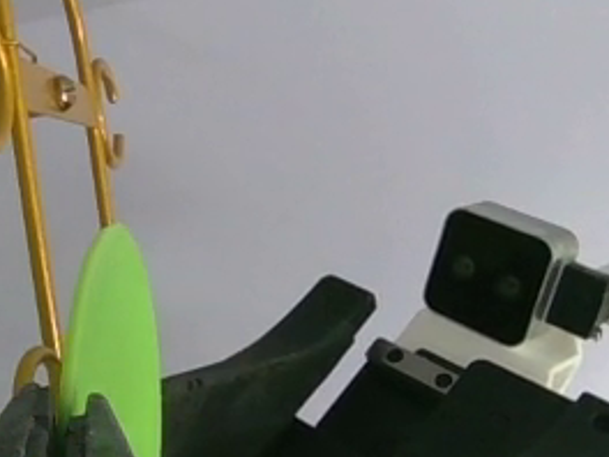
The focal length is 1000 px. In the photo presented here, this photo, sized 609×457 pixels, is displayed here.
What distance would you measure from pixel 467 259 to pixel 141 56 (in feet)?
1.59

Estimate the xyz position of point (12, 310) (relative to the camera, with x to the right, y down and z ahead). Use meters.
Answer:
(-0.248, 0.069, 0.816)

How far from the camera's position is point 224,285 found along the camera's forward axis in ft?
2.65

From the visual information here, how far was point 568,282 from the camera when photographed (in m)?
0.37

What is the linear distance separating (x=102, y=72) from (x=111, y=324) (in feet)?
0.55

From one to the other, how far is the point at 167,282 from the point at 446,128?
247 millimetres

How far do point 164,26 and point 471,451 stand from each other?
0.55 meters

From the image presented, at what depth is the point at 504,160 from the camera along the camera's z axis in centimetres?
79.4

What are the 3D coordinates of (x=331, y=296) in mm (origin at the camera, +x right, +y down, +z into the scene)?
(8, 25, 364)

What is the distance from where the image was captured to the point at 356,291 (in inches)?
14.42

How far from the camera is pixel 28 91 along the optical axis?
23.0 cm

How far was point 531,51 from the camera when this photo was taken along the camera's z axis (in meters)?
0.79

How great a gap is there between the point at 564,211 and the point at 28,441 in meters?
0.72

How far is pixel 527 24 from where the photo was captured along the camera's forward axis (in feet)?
2.58

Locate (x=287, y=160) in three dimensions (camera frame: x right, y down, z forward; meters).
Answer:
(-0.017, -0.052, 0.800)

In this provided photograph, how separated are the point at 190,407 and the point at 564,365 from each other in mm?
146

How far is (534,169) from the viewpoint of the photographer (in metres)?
0.79

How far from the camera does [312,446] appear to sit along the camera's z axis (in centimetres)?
34.2
